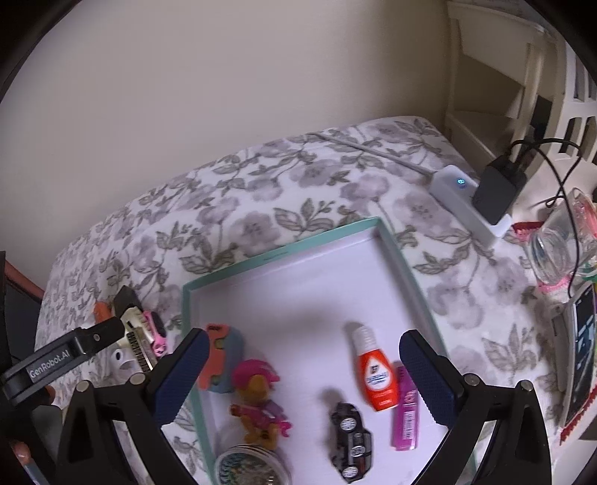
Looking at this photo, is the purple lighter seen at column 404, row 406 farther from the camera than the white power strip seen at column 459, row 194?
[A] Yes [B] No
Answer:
B
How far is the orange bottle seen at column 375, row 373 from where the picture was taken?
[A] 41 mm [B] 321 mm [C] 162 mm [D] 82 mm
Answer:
C
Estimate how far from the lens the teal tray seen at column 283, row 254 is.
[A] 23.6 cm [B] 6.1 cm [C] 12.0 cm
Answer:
A
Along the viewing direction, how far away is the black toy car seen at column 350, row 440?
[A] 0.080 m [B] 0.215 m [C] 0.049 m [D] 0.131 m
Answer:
D
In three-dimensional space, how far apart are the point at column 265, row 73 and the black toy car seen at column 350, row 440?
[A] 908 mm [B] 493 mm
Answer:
B
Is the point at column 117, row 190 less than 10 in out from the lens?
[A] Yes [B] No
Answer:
B
